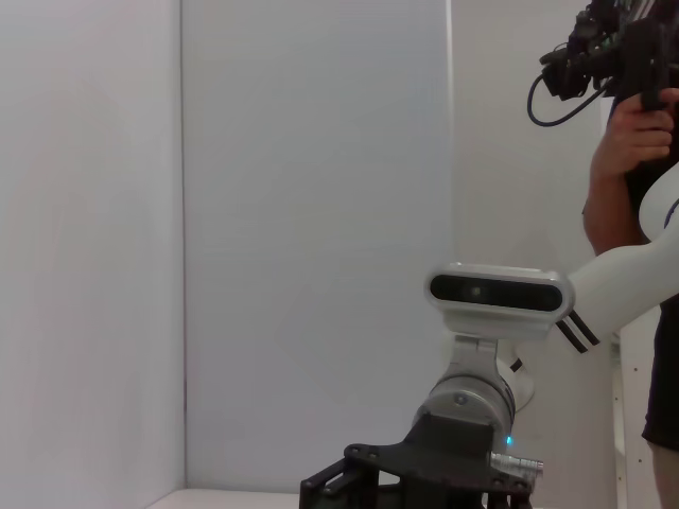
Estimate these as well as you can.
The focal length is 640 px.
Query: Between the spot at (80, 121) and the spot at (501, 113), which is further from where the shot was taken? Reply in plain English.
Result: The spot at (501, 113) is deeper.
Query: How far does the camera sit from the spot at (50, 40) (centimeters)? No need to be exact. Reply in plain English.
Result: Approximately 62 cm.
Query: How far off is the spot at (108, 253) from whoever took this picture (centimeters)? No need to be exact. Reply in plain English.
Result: About 72 cm from the camera.
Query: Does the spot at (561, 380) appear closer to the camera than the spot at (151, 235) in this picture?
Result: no
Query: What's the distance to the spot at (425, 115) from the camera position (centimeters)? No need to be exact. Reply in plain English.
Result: I'd estimate 81 cm.
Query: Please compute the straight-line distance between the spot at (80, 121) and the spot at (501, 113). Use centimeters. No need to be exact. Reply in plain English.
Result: 101 cm
